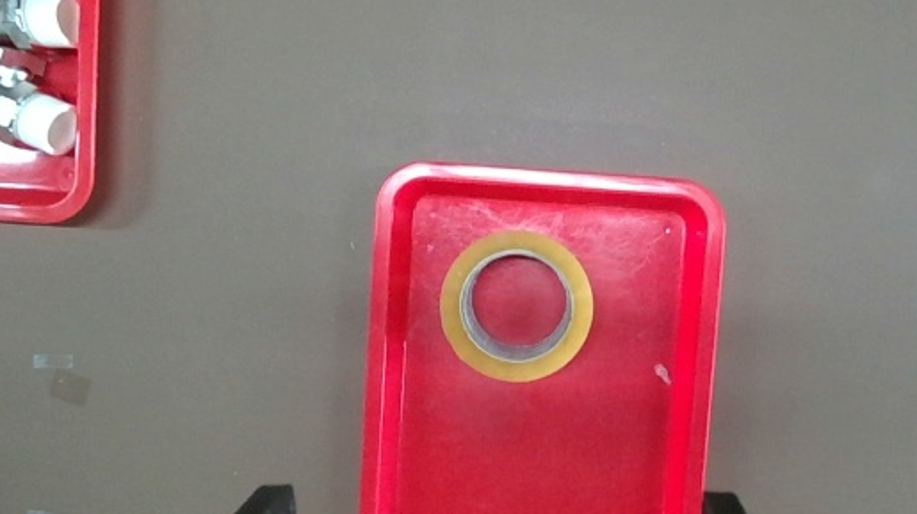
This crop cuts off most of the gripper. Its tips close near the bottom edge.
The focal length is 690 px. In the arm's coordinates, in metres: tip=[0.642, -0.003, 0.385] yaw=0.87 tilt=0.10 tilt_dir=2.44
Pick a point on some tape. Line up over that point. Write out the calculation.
Tape: at (511, 361)
Going straight down, the gripper lands at: (532, 322)
Error right in the image: about -0.014 m
Error up in the image: about -0.024 m
Image right, in the arm's axes = (cos(yaw), sin(yaw)) = (cos(0.87), sin(0.87)) = (0.645, 0.764)
Image up, in the arm's axes = (-sin(yaw), cos(yaw)) = (-0.764, 0.645)
Move = error right * image right + error up * image up = -0.014 * (0.645, 0.764) + (-0.024) * (-0.764, 0.645) = (0.009, -0.026) m
Target = tip + move = (0.642, -0.003) + (0.009, -0.026) = (0.651, -0.029) m
Length of the move = sqrt(0.009^2 + (-0.026)^2) = 0.028 m
Lined up before moving (within 0.02 m)? 0.028 >= 0.02, so no
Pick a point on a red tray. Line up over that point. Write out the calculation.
Red tray: at (551, 486)
Going straight down, the gripper lands at: (532, 322)
Error right in the image: about 0.014 m
Error up in the image: about -0.135 m
Image right, in the arm's axes = (cos(yaw), sin(yaw)) = (cos(0.87), sin(0.87)) = (0.645, 0.764)
Image up, in the arm's axes = (-sin(yaw), cos(yaw)) = (-0.764, 0.645)
Move = error right * image right + error up * image up = 0.014 * (0.645, 0.764) + (-0.135) * (-0.764, 0.645) = (0.112, -0.076) m
Target = tip + move = (0.642, -0.003) + (0.112, -0.076) = (0.754, -0.079) m
Length of the move = sqrt(0.112^2 + (-0.076)^2) = 0.135 m
Lined up before moving (within 0.02 m)? 0.135 >= 0.02, so no
